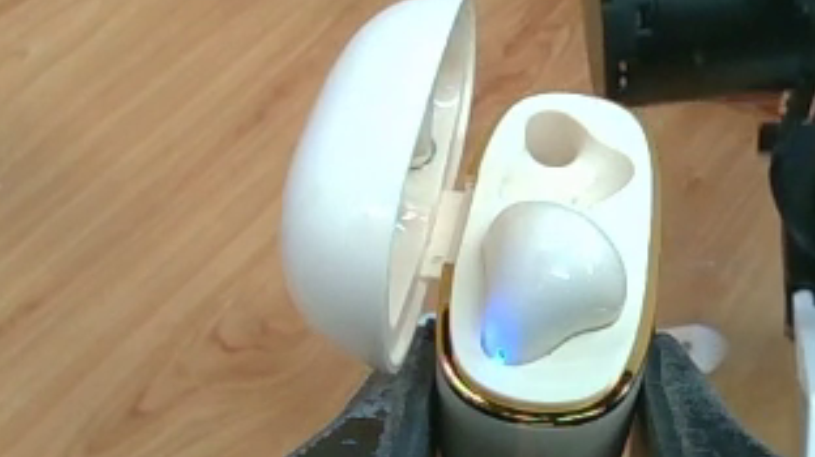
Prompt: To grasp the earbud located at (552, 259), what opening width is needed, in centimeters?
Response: approx. 1.5 cm

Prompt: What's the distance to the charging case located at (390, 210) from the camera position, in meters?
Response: approx. 0.106 m

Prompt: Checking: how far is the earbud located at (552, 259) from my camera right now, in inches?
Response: approx. 4.5 in

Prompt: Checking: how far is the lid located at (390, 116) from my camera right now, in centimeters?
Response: approx. 11.1 cm

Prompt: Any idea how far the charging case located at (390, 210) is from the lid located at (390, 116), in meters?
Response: approx. 0.011 m

